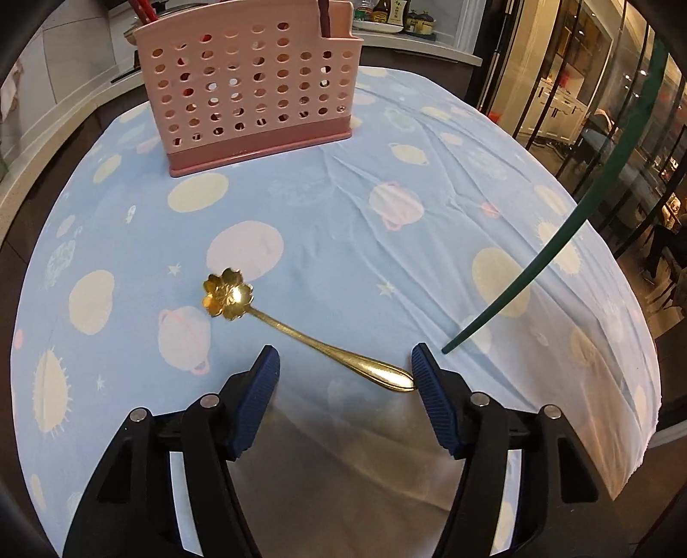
<question>When you look at this picture and think about how far things are from the camera, which would you say is nearer, the pink holder seen at (x=253, y=89) or the gold spoon seen at (x=275, y=322)?</question>
<answer>the gold spoon</answer>
<question>Depth comparison between the spot at (x=482, y=404) and the blue planet-print tablecloth seen at (x=429, y=180): which is farther?</question>
<answer>the blue planet-print tablecloth seen at (x=429, y=180)</answer>
<question>What's nearer the camera in this picture, the spot at (x=405, y=169) or the spot at (x=383, y=62)?</question>
<answer>the spot at (x=405, y=169)</answer>
<question>Estimate how far from the lens the spot at (x=407, y=349) is.</question>
<answer>13.0 cm</answer>
